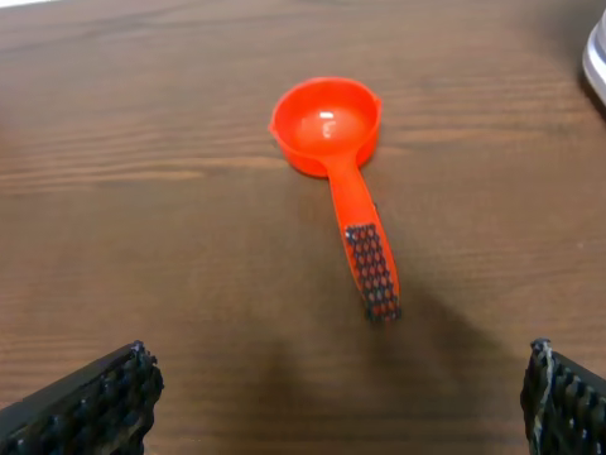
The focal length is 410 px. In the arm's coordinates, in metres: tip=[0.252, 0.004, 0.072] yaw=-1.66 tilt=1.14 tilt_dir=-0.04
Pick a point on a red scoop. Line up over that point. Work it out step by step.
Red scoop: at (338, 166)
Where the gripper would land: (365, 447)
Gap right in the image ≈ -0.009 m
Gap up in the image ≈ 0.135 m
Image right, in the arm's axes = (cos(yaw), sin(yaw)) = (cos(-1.66), sin(-1.66)) = (-0.089, -0.996)
Image up, in the arm's axes = (-sin(yaw), cos(yaw)) = (0.996, -0.089)
Move = gap right · image right + gap up · image up = -0.009 · (-0.089, -0.996) + 0.135 · (0.996, -0.089) = (0.135, -0.003) m
Goal = tip + move = (0.252, 0.004) + (0.135, -0.003) = (0.387, 0.001) m
Distance to move = √(0.135² + (-0.003)²) = 0.135 m
Lined up already (within 0.02 m)? 0.135 ≥ 0.02, so no
